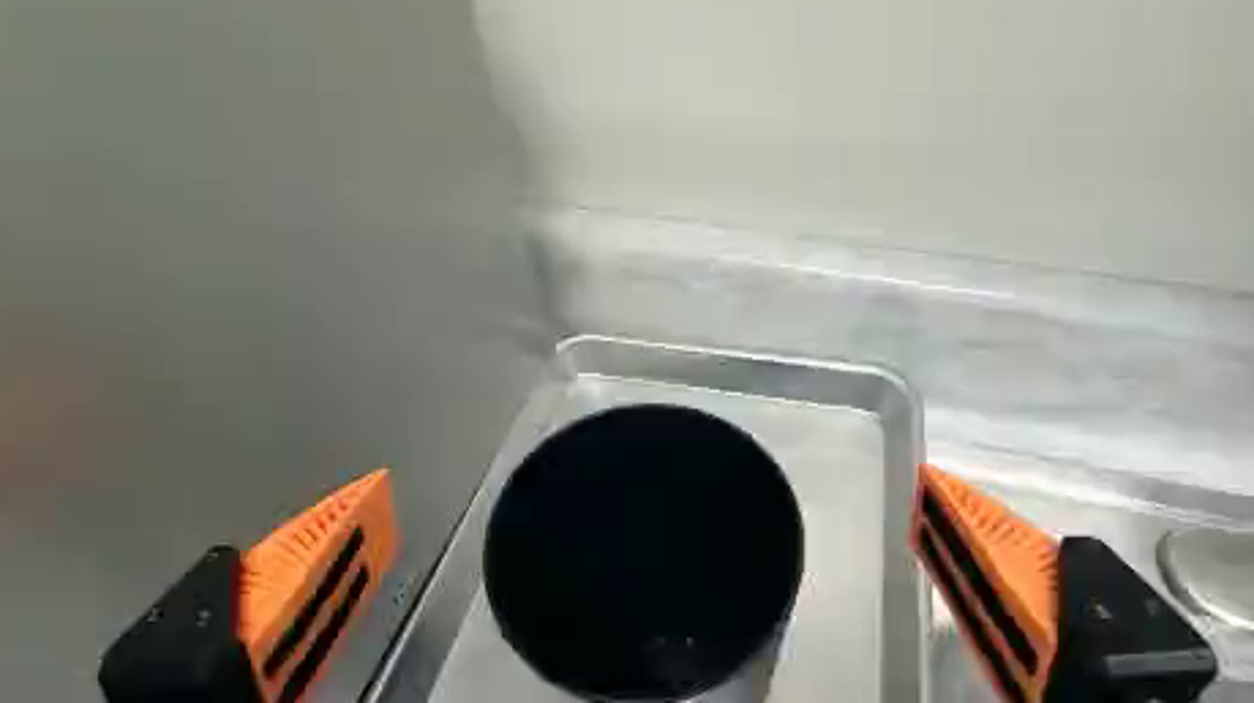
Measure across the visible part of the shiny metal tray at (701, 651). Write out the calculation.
Actual span: about 24.2 cm
Edges: (393, 651), (922, 651)
Apparent span = 922 - 393 = 529 px
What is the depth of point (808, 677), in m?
0.301
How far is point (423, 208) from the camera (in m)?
0.269
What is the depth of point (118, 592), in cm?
17.3
